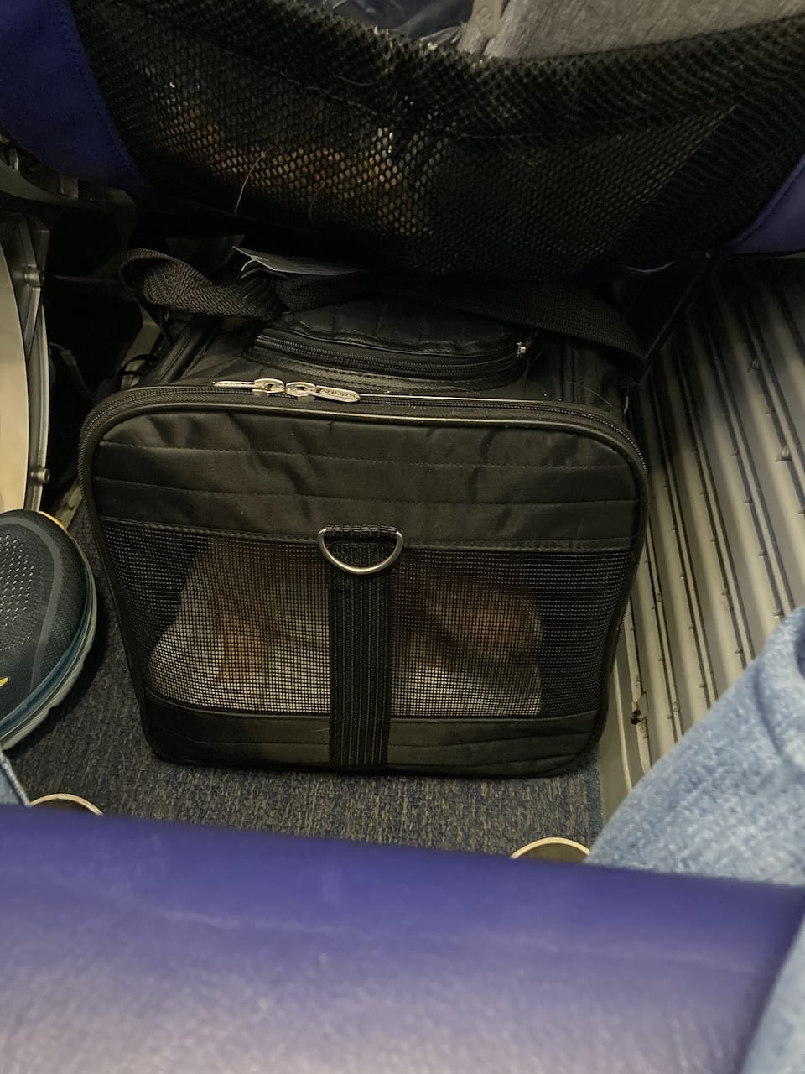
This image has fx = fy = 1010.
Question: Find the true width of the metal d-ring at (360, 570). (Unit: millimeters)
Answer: about 41 mm

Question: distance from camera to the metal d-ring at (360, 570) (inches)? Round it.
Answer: about 21 in

